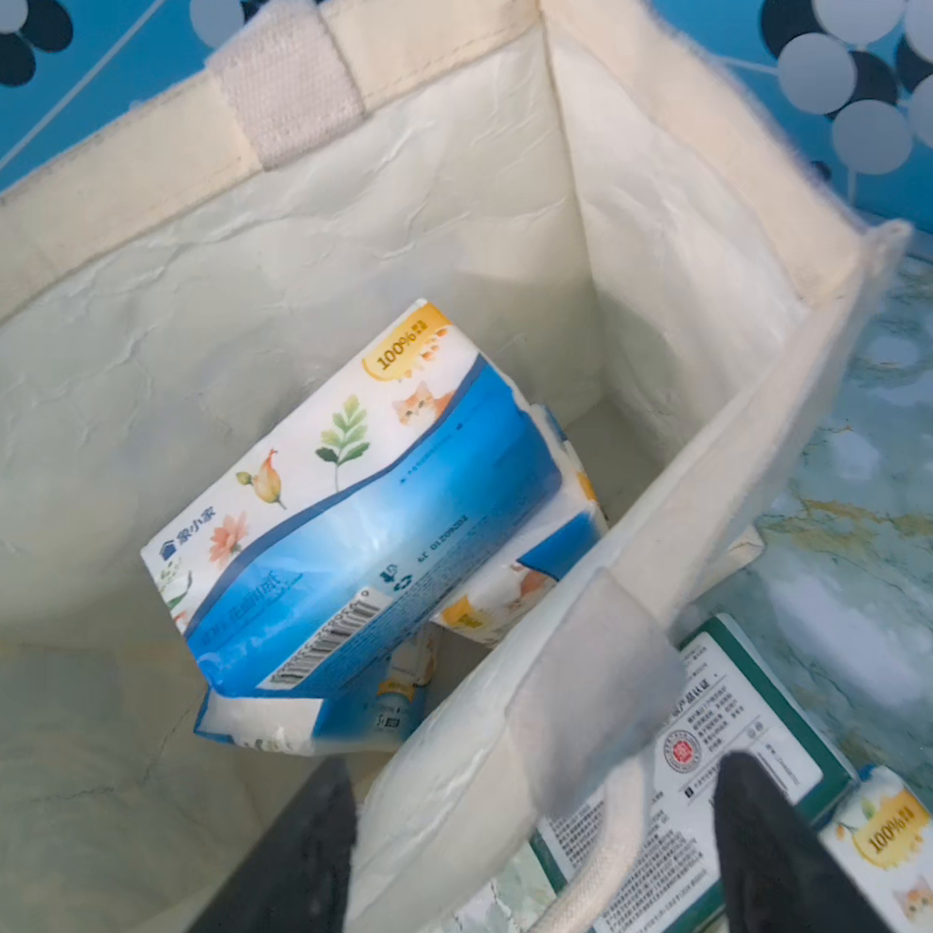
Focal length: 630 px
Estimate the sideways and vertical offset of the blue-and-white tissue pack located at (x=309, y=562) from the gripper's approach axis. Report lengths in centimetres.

Left 7.0 centimeters, down 4.2 centimeters.

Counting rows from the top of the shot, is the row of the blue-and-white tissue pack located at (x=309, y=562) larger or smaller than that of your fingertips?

Smaller.

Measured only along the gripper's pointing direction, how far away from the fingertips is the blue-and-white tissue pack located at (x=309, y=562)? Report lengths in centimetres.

10.5 centimeters.

